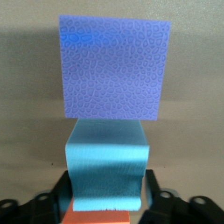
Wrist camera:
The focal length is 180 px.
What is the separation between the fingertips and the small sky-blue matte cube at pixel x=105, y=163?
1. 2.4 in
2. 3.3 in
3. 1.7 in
3
